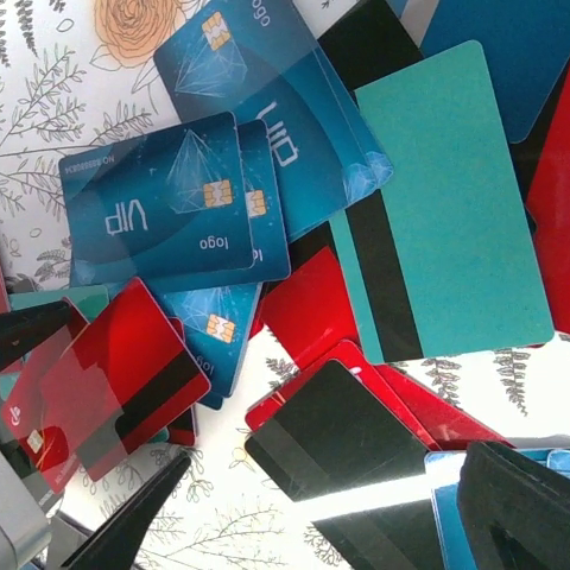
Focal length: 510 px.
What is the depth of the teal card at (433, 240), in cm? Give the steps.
True size: about 8.4 cm
Opposite edges: (392, 75), (461, 352)
Size in pixels = sqrt((461 - 392)^2 + (352 - 75)^2) = 285 px
Depth = focal length * true size / size in pixels = 510 * 8.4 / 285 = 15.0 cm
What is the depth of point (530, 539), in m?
0.076
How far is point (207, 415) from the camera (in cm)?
20.5
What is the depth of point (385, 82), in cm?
15.1
